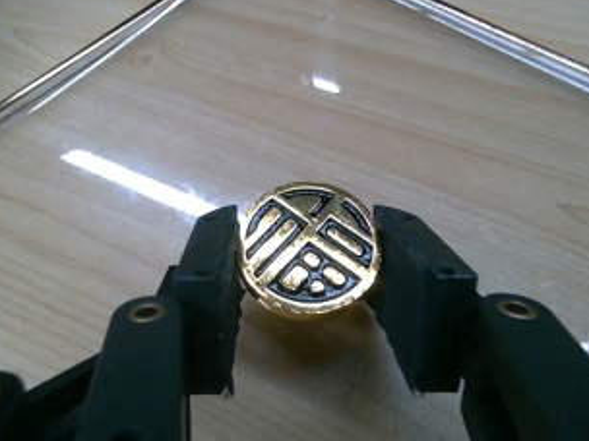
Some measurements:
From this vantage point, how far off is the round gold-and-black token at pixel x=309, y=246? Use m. 0.087 m
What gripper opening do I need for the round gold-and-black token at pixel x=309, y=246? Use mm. 28 mm
